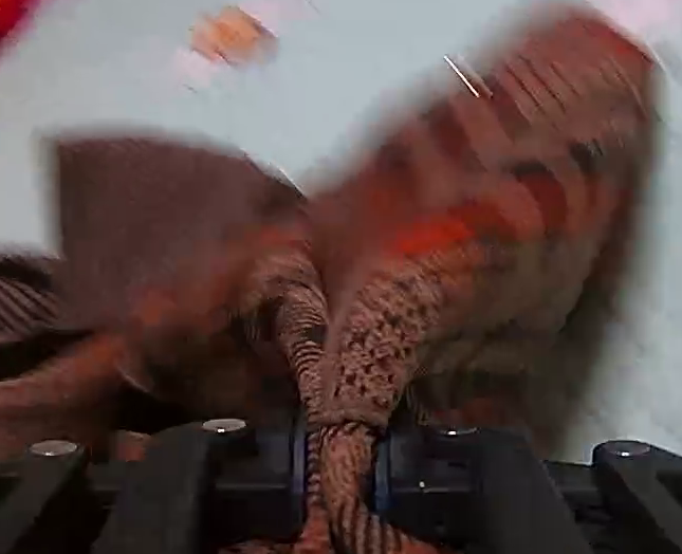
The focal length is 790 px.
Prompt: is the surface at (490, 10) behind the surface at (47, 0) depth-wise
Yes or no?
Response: no

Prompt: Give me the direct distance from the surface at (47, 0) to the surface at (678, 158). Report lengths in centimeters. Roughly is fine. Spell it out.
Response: one hundred seven centimetres

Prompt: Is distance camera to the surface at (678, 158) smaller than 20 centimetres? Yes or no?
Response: no

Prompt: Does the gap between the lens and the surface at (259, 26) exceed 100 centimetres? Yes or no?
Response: no

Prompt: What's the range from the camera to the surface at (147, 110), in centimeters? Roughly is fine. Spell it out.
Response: fifty-nine centimetres

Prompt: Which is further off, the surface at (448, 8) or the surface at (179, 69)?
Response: the surface at (179, 69)

